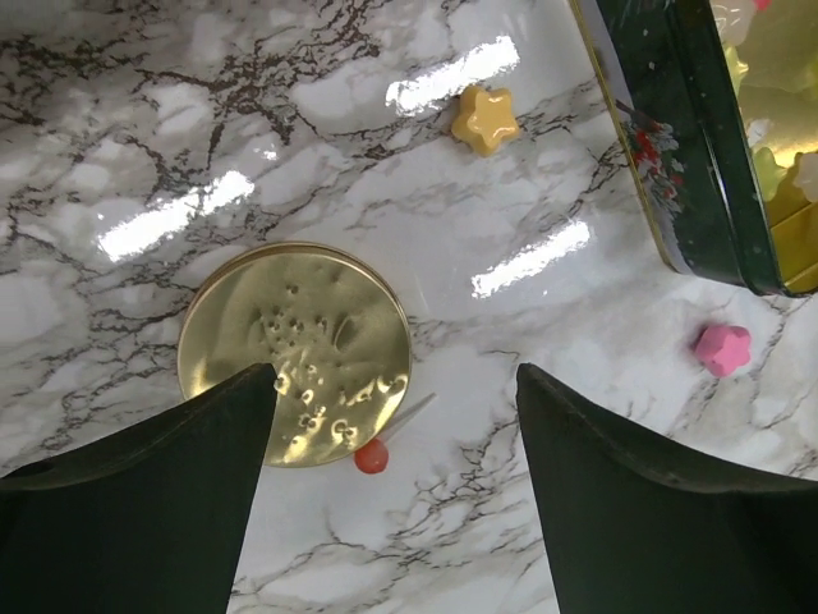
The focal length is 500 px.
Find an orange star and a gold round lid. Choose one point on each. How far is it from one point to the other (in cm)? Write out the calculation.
Orange star: at (483, 124), depth ≈ 16.8 cm
Gold round lid: at (302, 307), depth ≈ 17.5 cm
Difference across the image ≈ 8.8 cm
Depth difference = 17.5 - 16.8 = 0.7 cm
Straight-line distance = sqrt(difference across the image^2 + depth difference^2) = sqrt(8.8^2 + 0.7^2) = 8.8 cm
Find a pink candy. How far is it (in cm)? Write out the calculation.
Location: (722, 348)
Edges: (720, 376), (723, 325)
Size in the image = sqrt((723 - 720)^2 + (376 - 325)^2) = 51 px
Actual size ≈ 2.3 cm
Distance = focal length * actual size / size in the image = 500 * 2.3 / 51 = 22.5 cm
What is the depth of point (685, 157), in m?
0.168
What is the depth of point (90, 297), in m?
0.169
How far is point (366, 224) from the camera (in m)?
0.183
